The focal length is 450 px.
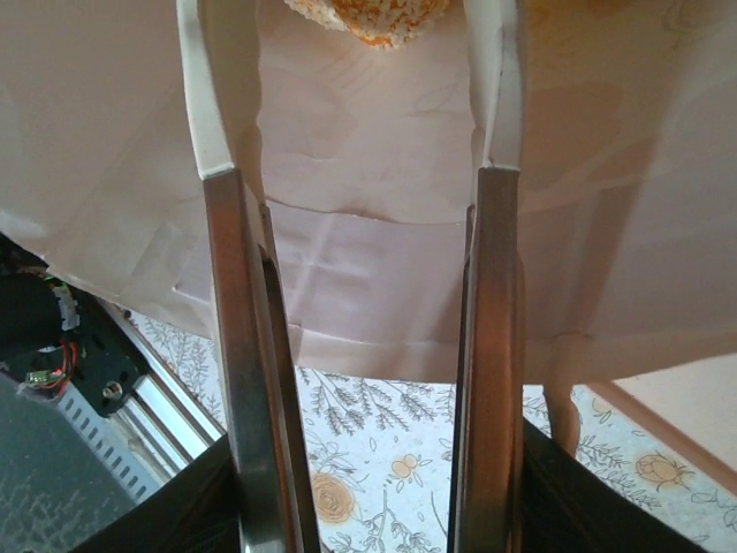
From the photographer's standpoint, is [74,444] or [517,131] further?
[74,444]

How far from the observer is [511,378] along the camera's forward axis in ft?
0.247

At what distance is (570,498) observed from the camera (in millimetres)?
66

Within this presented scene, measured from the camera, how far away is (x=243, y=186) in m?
0.086

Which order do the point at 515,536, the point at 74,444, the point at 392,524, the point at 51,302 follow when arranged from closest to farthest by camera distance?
the point at 515,536, the point at 392,524, the point at 51,302, the point at 74,444

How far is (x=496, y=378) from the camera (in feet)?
0.246

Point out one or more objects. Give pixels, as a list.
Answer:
- round crumbly fake bread (369, 14)

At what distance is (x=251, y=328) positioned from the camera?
0.079 metres

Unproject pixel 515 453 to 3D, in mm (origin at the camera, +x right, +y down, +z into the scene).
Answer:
(24, 29, 74)

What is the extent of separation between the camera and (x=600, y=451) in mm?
248

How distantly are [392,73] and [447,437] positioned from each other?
0.212 metres

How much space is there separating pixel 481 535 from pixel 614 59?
0.201 metres

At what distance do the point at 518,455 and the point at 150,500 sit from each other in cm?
5.8

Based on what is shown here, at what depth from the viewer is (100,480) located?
1.301 feet

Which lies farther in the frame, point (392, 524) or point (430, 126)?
point (392, 524)

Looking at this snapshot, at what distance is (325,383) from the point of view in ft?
0.991

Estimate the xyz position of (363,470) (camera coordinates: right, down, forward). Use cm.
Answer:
(-0.5, 12.9, 30.5)
